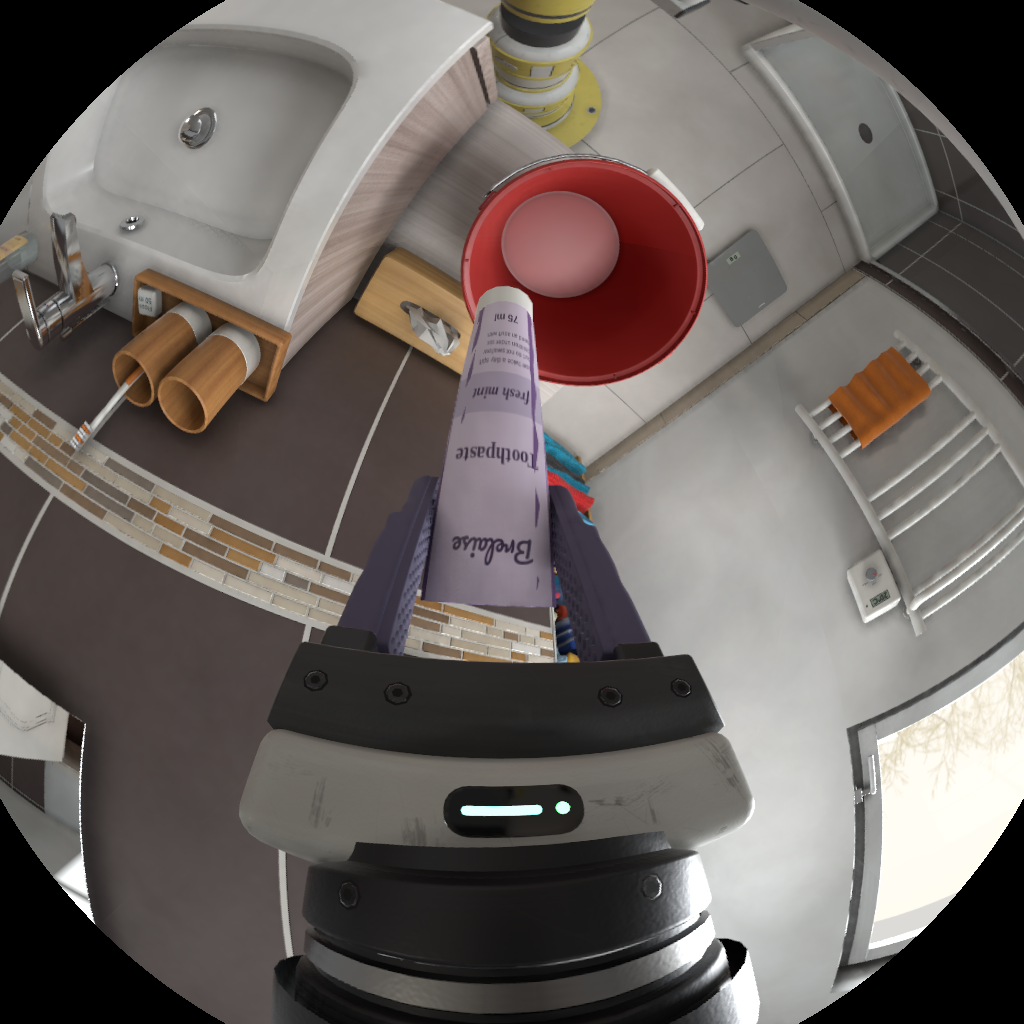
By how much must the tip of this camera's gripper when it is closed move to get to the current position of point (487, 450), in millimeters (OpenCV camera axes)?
(0, -18, -25)

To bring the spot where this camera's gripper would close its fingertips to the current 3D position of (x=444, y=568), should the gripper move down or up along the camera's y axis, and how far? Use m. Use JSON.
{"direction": "down", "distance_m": 0.029}

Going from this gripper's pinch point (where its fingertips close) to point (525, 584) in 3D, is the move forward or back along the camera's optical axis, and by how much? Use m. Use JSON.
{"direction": "back", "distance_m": 0.036}

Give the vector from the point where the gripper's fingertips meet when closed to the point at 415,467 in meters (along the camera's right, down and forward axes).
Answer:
(-0.115, -0.050, 0.276)

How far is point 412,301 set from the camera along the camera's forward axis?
1.609 feet

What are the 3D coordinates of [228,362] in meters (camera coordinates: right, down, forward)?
(-0.270, -0.142, 0.239)

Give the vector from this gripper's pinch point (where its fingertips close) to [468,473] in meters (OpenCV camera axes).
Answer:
(-0.008, -0.008, -0.028)

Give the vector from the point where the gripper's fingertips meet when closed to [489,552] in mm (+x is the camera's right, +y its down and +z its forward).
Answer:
(1, 23, -35)

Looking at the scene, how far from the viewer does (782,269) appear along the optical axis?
2.713 ft

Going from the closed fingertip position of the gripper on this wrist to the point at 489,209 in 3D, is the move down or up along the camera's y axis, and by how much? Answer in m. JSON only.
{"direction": "up", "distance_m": 0.294}

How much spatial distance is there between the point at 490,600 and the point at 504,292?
16.7 cm

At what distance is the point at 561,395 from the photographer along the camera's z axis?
138.3cm

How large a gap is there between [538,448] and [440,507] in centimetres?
4.9

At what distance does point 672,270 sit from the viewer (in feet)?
1.146

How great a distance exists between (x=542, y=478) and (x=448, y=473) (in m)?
0.039

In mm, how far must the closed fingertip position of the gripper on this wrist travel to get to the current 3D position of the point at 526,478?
30

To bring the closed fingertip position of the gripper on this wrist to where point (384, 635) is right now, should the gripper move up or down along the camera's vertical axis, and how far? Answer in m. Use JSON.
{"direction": "down", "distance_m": 0.036}

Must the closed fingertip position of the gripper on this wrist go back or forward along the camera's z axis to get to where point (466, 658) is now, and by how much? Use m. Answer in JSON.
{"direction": "forward", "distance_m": 0.186}

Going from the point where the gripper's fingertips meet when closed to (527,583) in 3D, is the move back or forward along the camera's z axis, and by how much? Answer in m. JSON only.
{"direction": "back", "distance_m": 0.036}

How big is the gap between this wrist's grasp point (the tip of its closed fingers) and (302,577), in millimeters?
227
